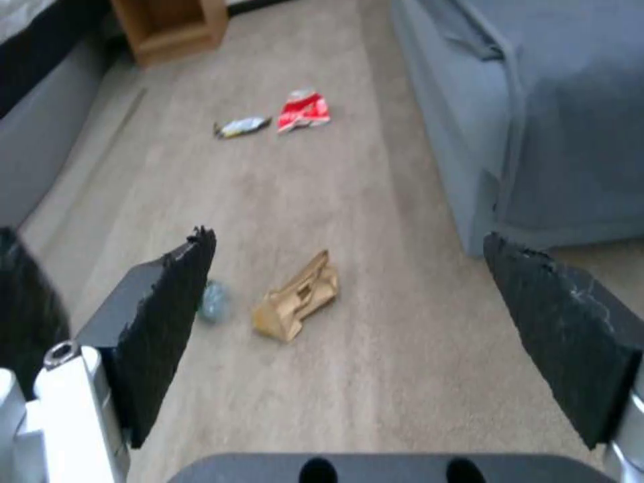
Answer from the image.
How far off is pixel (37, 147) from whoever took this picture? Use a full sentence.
Pixel (37, 147) has a depth from the camera of 107.4 centimeters.
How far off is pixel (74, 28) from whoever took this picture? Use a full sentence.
Pixel (74, 28) has a depth from the camera of 132.5 centimeters.
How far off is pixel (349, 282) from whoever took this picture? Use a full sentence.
Pixel (349, 282) has a depth from the camera of 67.1 centimeters.
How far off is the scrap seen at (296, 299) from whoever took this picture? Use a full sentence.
The scrap seen at (296, 299) has a depth from the camera of 62.6 centimeters.
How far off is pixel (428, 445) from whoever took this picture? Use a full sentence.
Pixel (428, 445) has a depth from the camera of 48.2 centimeters.
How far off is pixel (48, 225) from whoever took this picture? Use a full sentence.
Pixel (48, 225) has a depth from the camera of 98.3 centimeters.
